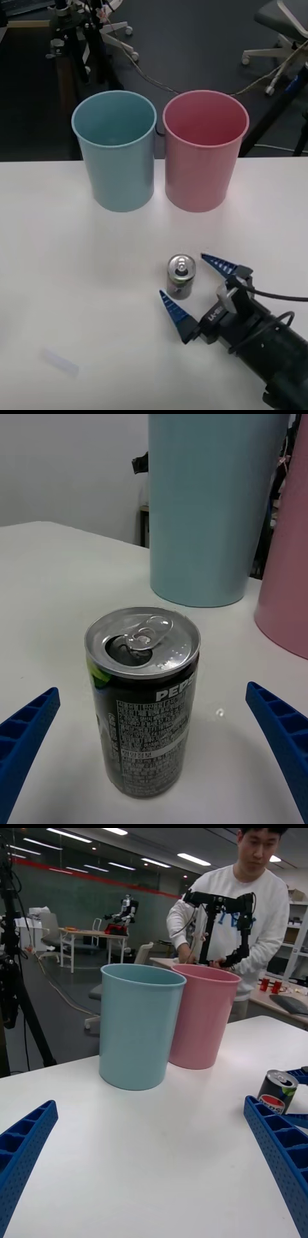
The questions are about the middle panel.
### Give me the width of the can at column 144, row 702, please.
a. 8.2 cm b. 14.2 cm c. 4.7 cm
c.

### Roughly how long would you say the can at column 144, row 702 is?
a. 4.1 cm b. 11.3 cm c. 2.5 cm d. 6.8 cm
b.

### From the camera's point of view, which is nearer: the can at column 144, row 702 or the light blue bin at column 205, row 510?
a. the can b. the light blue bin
a.

